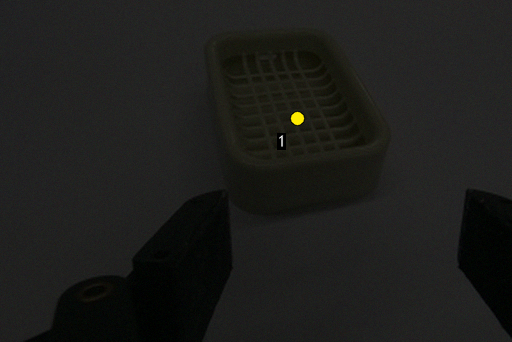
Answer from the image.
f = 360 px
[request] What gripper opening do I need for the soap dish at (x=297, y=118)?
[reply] 8.4cm.
